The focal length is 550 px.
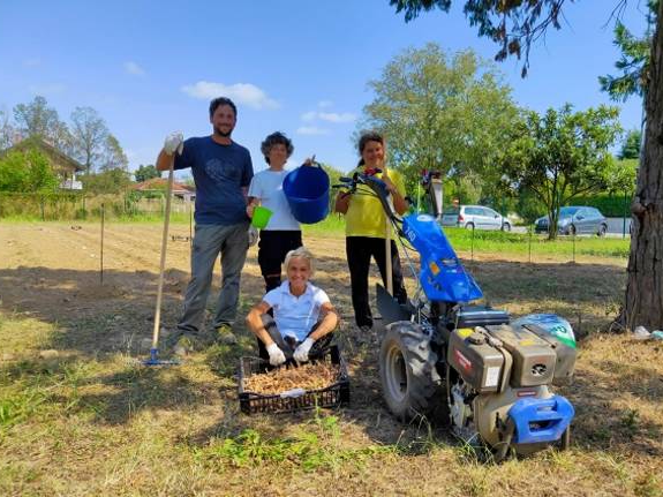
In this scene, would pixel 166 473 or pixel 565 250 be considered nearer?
pixel 166 473

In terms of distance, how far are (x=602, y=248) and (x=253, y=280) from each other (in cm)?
1052

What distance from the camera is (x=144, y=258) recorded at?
1114cm

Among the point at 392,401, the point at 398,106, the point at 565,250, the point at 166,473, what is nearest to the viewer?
the point at 166,473

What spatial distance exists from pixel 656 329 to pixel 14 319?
5.87 metres

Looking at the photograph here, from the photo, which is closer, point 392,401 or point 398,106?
point 392,401

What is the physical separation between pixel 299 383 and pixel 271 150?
6.20 ft

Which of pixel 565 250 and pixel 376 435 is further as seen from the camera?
pixel 565 250

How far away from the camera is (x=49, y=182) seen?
3395cm

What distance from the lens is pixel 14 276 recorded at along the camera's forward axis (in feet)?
27.7

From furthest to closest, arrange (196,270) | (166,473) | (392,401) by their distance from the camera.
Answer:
(196,270), (392,401), (166,473)

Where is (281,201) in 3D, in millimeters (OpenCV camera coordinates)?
(-386, -369, 4270)

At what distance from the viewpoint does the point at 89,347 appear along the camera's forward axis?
14.7 ft

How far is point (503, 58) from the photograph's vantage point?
5.64 meters

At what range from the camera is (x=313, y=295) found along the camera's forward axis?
3.67 meters

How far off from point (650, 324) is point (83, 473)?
423 cm

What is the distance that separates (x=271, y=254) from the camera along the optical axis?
4.27m

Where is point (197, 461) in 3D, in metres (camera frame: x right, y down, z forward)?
(-0.62, 1.00, 2.56)

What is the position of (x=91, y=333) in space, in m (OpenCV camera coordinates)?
(-2.14, 0.76, 4.91)

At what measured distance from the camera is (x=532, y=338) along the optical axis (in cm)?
243

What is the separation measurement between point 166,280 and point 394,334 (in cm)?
593

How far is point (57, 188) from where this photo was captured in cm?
3712

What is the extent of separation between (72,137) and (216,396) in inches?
2099
